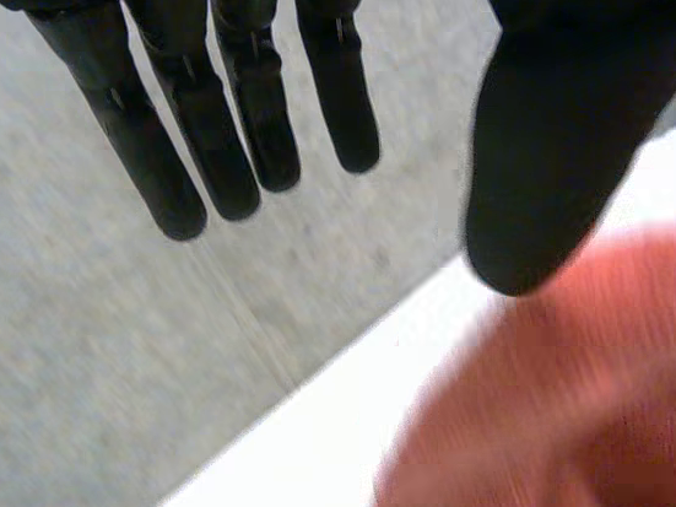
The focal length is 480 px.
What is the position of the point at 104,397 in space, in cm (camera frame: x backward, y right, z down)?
(-52.8, -26.1, 16.1)

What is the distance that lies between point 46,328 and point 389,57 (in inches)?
23.51

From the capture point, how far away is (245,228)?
617 millimetres

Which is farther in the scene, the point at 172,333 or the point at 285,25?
the point at 285,25

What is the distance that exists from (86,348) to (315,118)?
414mm

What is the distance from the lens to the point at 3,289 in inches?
19.32

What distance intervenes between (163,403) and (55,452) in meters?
0.118

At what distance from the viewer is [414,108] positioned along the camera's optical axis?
75.4cm

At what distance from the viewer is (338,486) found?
39.4 centimetres

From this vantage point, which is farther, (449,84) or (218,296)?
(449,84)

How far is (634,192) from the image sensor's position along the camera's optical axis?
23.74 inches

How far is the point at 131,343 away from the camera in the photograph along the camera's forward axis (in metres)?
0.545

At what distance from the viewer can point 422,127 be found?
75.9 cm

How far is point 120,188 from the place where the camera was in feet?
1.810

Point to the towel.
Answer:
(566, 420)

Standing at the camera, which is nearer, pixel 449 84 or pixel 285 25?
pixel 285 25

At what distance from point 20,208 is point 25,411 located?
217mm

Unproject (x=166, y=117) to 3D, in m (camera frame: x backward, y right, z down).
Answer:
(-0.582, -0.211, -0.167)
